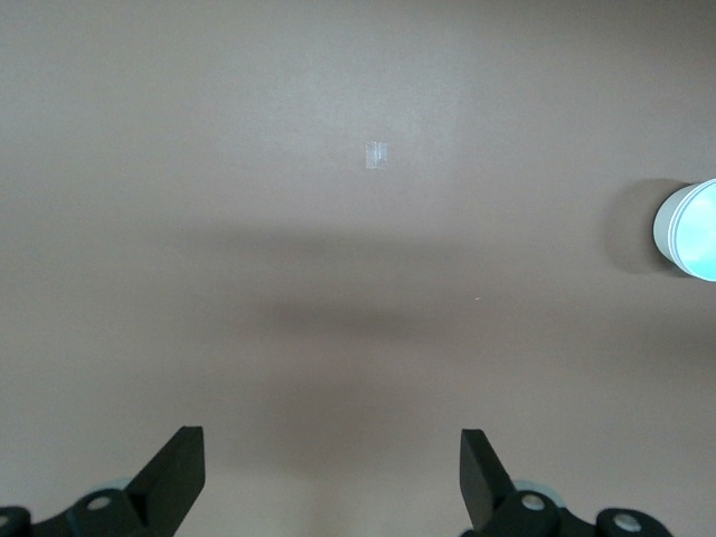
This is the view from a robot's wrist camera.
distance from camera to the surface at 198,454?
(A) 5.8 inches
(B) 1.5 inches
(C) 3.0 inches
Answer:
A
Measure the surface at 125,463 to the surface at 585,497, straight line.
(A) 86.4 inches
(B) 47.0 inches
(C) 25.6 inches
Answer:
C
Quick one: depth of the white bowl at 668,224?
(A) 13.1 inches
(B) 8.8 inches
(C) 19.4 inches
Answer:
C
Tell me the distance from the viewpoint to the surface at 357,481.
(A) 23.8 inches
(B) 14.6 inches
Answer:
A
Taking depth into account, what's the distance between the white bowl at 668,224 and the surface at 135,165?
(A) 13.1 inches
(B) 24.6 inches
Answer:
B
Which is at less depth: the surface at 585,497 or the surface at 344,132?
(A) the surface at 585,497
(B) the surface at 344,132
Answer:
B
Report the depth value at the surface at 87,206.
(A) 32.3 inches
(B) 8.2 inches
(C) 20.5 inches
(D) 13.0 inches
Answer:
C
